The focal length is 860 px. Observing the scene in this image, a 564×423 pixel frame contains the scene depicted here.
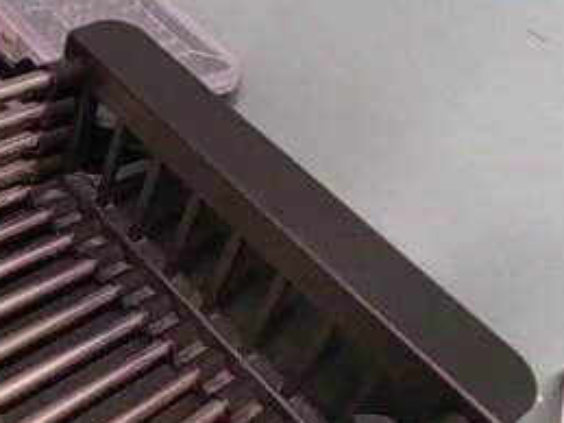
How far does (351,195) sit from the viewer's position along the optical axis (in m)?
0.415

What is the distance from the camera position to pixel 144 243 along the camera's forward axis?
36.1 cm

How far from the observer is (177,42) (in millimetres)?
424

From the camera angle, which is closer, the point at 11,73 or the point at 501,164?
the point at 501,164

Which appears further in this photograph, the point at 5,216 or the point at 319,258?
the point at 5,216

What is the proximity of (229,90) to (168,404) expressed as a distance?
0.166 metres

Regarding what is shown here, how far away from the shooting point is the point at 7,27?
0.401 m

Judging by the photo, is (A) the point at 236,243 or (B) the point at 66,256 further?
(B) the point at 66,256

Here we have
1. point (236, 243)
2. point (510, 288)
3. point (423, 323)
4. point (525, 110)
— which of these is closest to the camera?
point (423, 323)

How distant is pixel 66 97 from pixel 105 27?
3.3 cm

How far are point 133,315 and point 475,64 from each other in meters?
0.168

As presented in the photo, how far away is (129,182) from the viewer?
37.5 centimetres

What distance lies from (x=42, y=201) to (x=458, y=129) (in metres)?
0.179

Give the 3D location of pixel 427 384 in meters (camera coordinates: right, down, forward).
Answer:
(0.043, 0.053, 0.273)

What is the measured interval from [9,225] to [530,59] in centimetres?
21.7

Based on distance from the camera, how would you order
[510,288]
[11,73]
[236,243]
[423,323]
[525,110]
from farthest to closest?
1. [11,73]
2. [510,288]
3. [525,110]
4. [236,243]
5. [423,323]

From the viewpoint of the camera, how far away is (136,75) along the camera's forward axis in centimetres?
32.9

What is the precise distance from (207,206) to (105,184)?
0.059 meters

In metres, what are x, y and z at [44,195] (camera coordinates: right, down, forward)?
(-0.106, -0.007, 0.373)

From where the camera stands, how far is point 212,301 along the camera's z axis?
33.9 centimetres

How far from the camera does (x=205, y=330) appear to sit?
1.122 ft

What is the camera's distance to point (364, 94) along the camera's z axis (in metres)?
0.392

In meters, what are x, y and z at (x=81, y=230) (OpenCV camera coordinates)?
(-0.087, 0.008, 0.364)
